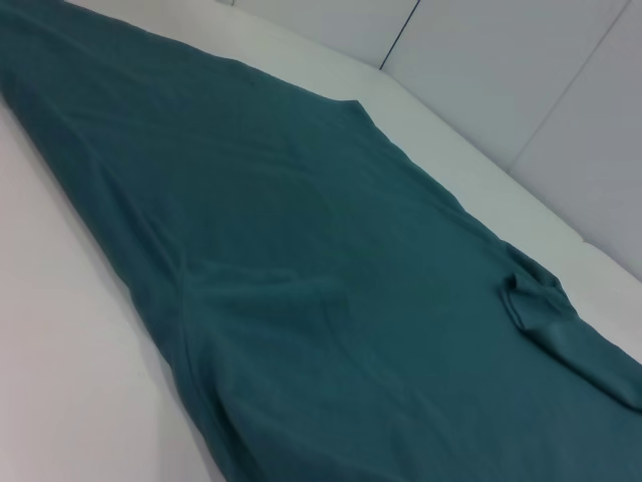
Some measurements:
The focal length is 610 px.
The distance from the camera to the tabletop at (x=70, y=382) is 254 millimeters.
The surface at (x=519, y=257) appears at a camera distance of 659 millimeters.
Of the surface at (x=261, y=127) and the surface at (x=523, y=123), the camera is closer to the surface at (x=261, y=127).
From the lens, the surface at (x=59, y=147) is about 393 millimeters away.
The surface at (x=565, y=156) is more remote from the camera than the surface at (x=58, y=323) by 755 millimeters.
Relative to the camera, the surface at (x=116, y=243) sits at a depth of 339 millimeters.
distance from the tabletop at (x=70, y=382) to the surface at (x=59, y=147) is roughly 193 millimeters
